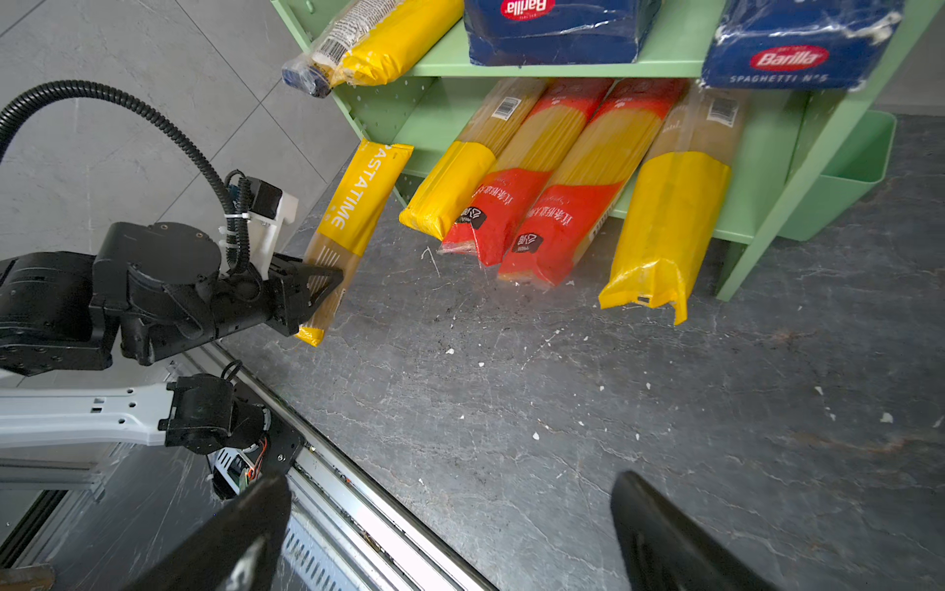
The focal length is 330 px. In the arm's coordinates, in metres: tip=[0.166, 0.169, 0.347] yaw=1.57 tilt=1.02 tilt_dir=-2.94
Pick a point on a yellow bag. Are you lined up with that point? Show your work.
Yellow bag: at (358, 198)
Spot straight below the gripper: (550, 498)
Offset right in the image ≈ -0.185 m
Offset up in the image ≈ 0.310 m
Image right, in the arm's axes = (cos(yaw), sin(yaw)) = (cos(1.57), sin(1.57)) = (0.001, 1.000)
Image up, in the arm's axes = (-sin(yaw), cos(yaw)) = (-1.000, 0.001)
Move = offset right * image right + offset up * image up = -0.185 * (0.001, 1.000) + 0.310 * (-1.000, 0.001) = (-0.310, -0.185) m
Target = tip + move = (0.166, 0.169) + (-0.310, -0.185) = (-0.144, -0.016) m
Distance to move = sqrt((-0.310)^2 + (-0.185)^2) = 0.361 m
Lined up (within 0.02 m)? 0.361 >= 0.02, so no
